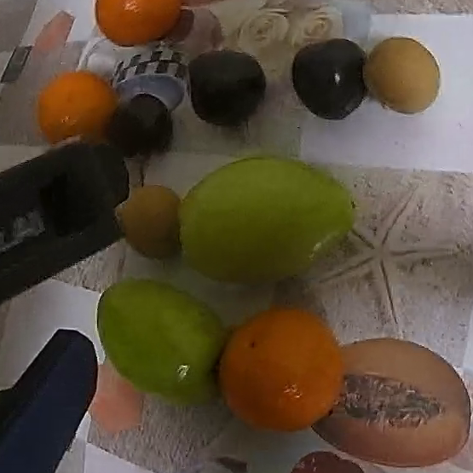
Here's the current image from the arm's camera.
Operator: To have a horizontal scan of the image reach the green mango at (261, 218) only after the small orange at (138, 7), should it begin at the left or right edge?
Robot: Left
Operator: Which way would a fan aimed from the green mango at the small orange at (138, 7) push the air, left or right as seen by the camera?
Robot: Left
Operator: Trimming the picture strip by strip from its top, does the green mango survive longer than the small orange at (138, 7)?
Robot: Yes
